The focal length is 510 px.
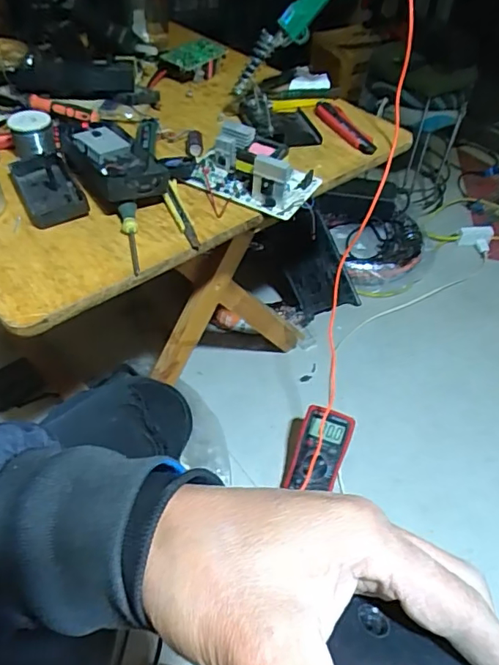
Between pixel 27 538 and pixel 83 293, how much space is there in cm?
36.1

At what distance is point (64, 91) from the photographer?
767 mm

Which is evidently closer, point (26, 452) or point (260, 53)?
point (26, 452)

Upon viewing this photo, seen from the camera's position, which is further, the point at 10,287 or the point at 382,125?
the point at 382,125

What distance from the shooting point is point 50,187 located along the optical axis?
0.62 meters

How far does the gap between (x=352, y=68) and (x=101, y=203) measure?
1243mm

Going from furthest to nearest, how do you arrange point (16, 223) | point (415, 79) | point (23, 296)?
point (415, 79), point (16, 223), point (23, 296)

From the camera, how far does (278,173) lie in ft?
2.02

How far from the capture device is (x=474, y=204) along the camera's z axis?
1616 mm

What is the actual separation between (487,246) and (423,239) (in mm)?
189

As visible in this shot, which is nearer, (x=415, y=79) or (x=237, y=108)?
(x=237, y=108)

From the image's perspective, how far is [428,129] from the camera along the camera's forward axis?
1416 mm

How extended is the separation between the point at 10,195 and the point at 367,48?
127.5cm

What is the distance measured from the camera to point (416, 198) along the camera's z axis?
5.056 ft

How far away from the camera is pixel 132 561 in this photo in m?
0.18

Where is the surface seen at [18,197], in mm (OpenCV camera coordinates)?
(-278, -163, 623)

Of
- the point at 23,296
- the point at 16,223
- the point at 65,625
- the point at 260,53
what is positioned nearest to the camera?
the point at 65,625

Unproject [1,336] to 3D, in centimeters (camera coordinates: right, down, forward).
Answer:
(-58.0, 1.0, 120.6)

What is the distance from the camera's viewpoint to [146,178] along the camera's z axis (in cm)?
59.5

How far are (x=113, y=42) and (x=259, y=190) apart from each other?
39.8 cm

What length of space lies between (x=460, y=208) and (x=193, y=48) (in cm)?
106.3

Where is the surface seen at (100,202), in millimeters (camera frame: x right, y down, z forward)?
(-175, -152, 605)

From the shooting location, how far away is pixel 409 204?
148.9 centimetres
